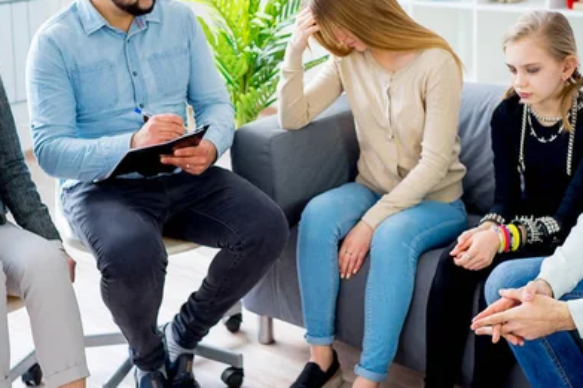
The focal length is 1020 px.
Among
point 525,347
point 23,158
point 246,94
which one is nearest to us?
point 525,347

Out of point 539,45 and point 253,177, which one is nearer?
point 539,45

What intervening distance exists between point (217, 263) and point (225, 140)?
33 cm

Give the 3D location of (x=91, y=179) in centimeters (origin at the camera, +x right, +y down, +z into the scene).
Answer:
(-46, -3, 239)

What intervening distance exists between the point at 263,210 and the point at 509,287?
0.65m

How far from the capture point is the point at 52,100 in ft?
7.94

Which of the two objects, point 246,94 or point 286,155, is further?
point 246,94

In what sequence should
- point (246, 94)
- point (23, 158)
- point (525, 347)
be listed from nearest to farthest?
1. point (525, 347)
2. point (23, 158)
3. point (246, 94)

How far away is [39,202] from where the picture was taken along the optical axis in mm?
2354

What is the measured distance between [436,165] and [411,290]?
0.31 metres

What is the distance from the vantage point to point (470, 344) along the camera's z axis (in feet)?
7.40

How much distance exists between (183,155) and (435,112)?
0.61 m

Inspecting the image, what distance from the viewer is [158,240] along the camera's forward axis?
7.60ft

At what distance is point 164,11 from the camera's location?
259 centimetres

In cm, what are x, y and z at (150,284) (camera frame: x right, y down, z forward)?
(-31, 20, 229)

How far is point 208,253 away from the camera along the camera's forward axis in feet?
11.7

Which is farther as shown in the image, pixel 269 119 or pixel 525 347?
pixel 269 119

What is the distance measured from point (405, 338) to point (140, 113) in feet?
2.76

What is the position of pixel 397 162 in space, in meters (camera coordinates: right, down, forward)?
(0.26, -0.08, 2.54)

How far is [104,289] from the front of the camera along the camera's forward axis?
2.29 meters

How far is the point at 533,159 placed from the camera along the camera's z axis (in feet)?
7.60

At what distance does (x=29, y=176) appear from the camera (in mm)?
2395

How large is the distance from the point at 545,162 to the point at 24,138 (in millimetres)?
3073
